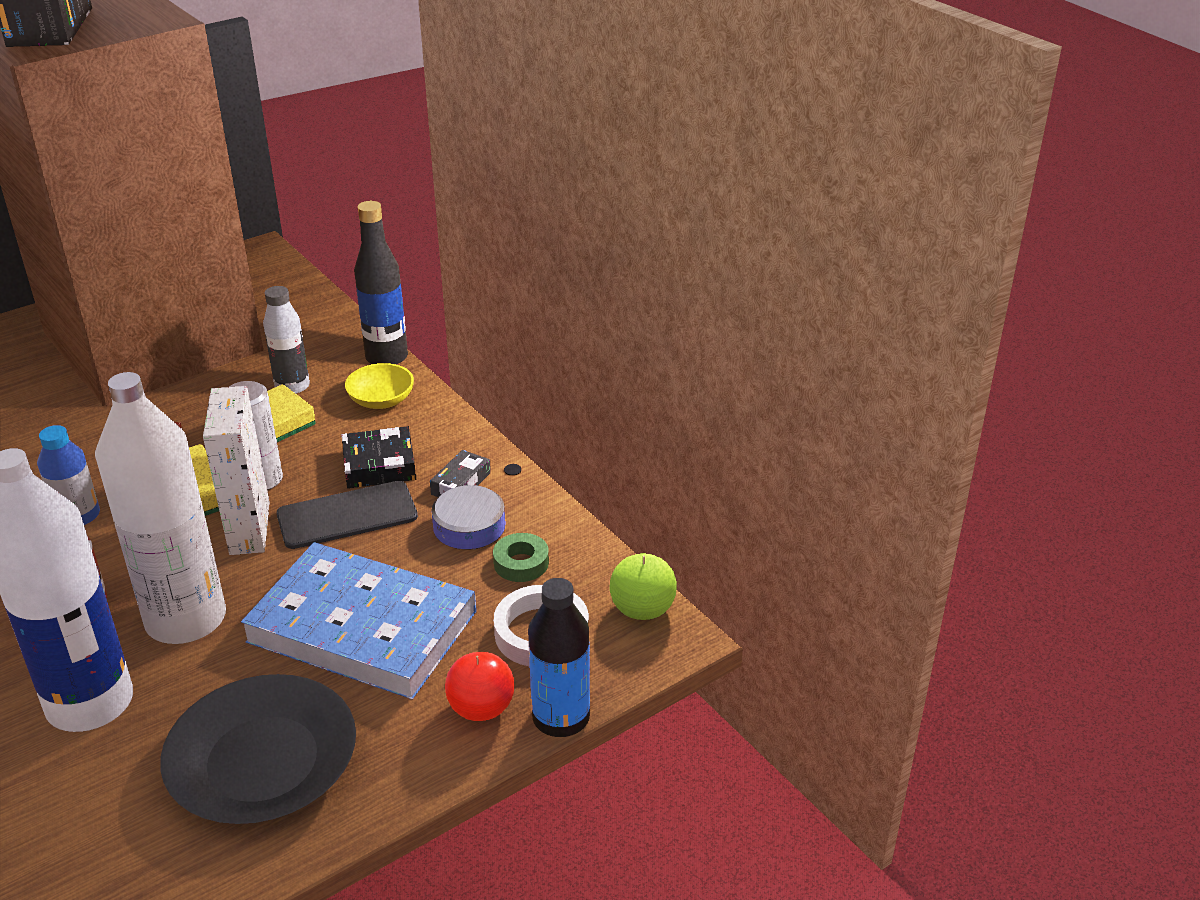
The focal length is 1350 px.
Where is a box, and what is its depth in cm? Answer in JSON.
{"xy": [237, 469], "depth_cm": 149.1}
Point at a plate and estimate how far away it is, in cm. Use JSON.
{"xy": [258, 749], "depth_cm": 132.8}
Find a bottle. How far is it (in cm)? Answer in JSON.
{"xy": [379, 291], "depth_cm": 180.6}
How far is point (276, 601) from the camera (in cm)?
145.6
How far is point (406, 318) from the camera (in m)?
3.176
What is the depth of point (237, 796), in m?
1.282
